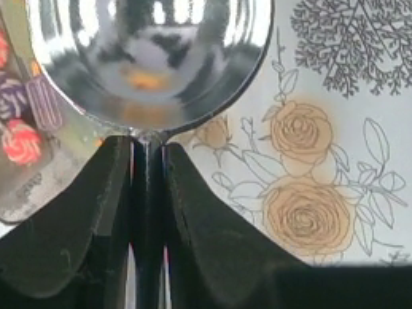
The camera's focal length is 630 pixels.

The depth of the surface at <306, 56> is 25 centimetres.
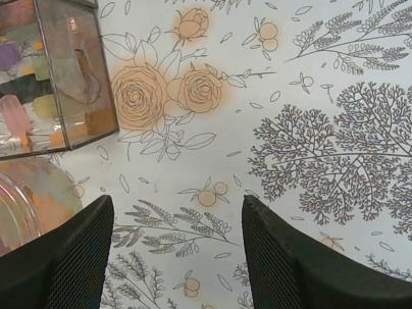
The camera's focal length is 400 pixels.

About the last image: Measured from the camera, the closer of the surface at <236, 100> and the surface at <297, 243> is the surface at <297, 243>.
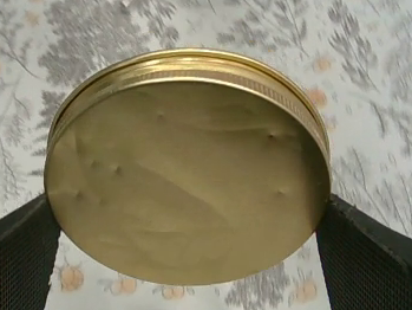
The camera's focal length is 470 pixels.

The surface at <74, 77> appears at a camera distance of 42 centimetres.
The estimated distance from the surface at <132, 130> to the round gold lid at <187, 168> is 2 centimetres.
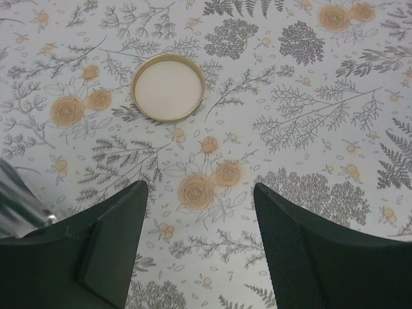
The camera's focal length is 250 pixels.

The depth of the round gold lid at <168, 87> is 30 centimetres.
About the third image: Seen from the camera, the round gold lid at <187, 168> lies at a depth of 13 centimetres.
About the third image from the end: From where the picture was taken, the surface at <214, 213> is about 25 centimetres away.
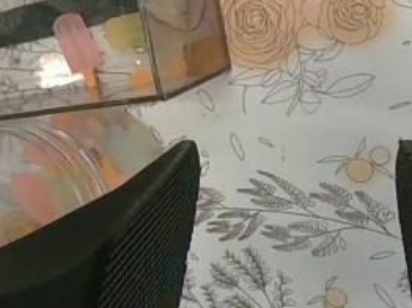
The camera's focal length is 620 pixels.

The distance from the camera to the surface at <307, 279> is 28 centimetres.
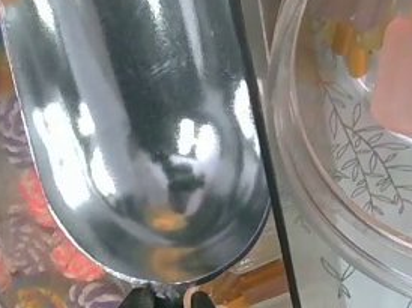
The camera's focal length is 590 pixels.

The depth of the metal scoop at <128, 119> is 14 centimetres.
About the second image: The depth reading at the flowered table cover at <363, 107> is 23 centimetres.
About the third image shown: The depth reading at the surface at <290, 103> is 12 centimetres.
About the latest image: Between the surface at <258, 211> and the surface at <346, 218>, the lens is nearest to the surface at <258, 211>.
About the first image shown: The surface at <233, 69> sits 14 centimetres from the camera.
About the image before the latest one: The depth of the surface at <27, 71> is 31 centimetres.
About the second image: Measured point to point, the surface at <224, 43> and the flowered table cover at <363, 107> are 9 centimetres apart.
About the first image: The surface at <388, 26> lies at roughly 24 centimetres from the camera.
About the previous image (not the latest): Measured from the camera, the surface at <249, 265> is 29 centimetres away.
